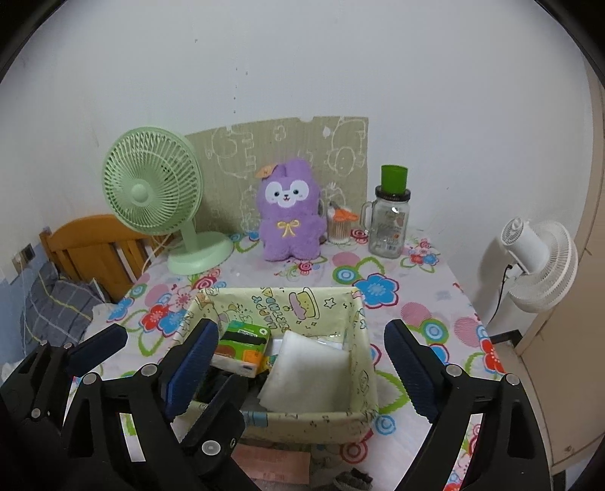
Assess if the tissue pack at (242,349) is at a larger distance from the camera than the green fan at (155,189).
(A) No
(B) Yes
A
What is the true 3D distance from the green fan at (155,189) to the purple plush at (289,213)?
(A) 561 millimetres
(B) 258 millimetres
B
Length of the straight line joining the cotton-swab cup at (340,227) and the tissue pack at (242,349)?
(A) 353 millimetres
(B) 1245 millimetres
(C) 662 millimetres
A
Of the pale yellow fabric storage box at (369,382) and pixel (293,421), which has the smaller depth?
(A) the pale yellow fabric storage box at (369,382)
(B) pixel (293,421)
B
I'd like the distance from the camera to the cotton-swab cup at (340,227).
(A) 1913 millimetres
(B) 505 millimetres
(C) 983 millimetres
B
